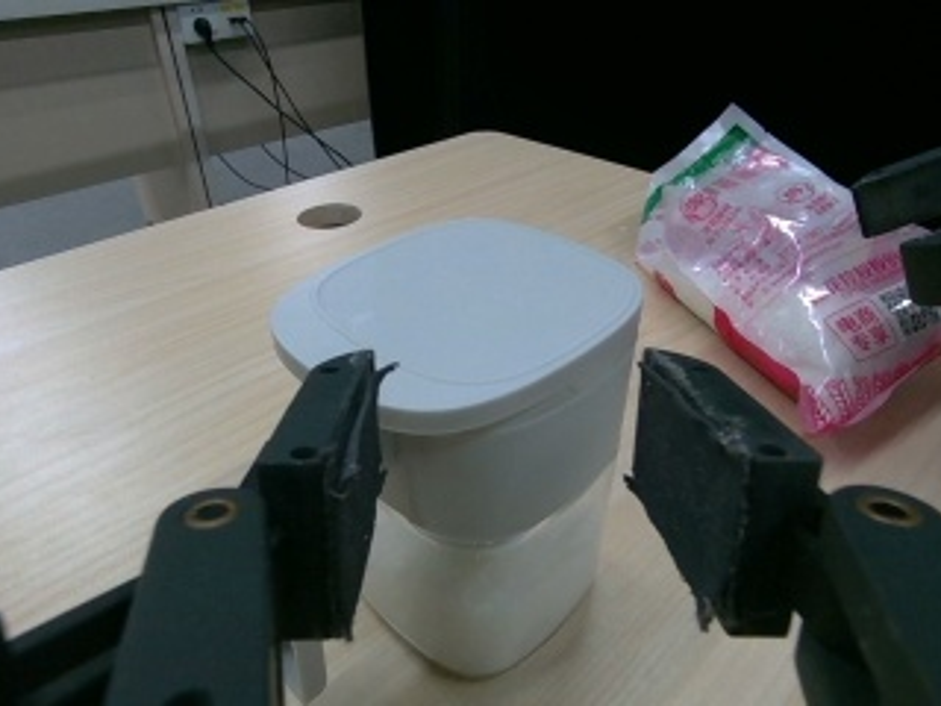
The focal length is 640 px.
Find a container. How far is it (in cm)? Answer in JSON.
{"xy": [469, 383], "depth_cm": 13.1}
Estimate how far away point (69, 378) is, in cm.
32.6
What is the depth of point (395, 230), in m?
0.471
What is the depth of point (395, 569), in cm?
18.1
